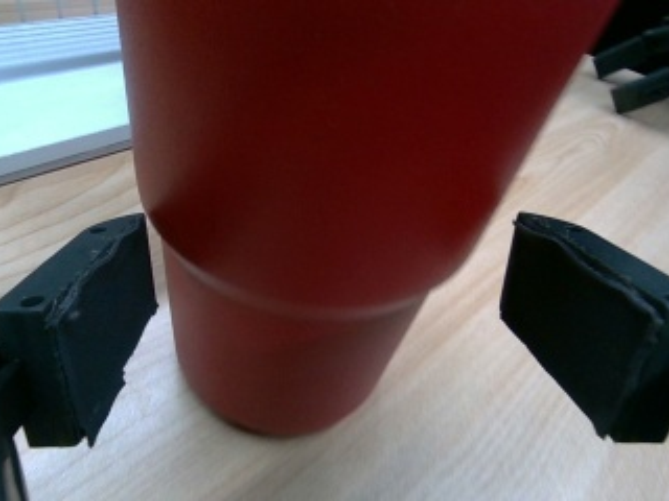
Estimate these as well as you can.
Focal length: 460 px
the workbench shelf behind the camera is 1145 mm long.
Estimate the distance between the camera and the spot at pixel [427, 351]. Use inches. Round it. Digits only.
7
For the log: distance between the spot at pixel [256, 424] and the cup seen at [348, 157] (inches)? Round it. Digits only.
4
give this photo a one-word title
cup
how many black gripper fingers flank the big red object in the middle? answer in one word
two
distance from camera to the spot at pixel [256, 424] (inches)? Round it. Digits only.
5
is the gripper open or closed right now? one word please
open
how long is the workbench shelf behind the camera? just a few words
1145 mm long
